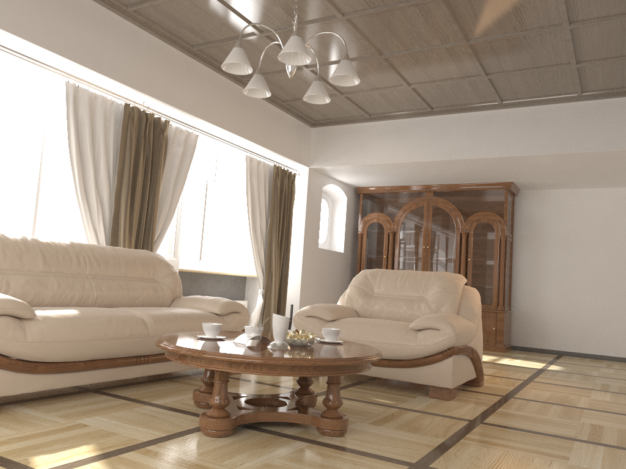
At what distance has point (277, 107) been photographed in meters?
6.66

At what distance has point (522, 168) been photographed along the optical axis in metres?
6.58

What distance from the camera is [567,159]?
6.03m

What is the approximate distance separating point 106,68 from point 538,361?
5599mm

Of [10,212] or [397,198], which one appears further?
[397,198]

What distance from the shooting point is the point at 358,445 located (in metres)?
2.44

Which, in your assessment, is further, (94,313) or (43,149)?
(43,149)

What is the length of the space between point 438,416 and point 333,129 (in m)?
4.81

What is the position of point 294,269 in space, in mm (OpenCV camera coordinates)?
(-242, 472, 7282)

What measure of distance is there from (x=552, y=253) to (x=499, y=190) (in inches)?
46.2

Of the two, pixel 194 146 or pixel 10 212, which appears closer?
pixel 10 212

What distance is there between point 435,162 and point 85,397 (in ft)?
16.0

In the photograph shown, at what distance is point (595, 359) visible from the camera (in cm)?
706

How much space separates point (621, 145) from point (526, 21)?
207cm

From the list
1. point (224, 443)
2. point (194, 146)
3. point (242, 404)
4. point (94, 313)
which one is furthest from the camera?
point (194, 146)

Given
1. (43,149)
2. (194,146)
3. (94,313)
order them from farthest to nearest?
(194,146), (43,149), (94,313)

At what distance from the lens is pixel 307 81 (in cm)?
587

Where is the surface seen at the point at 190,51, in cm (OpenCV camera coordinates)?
(-118, -177, 523)

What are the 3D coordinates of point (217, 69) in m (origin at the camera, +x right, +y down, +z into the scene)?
(-0.99, -1.70, 5.59)

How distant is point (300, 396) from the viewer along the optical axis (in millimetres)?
3017

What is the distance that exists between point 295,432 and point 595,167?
529 centimetres

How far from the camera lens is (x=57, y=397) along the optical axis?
9.72ft

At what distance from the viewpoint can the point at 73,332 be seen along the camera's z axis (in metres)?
2.83
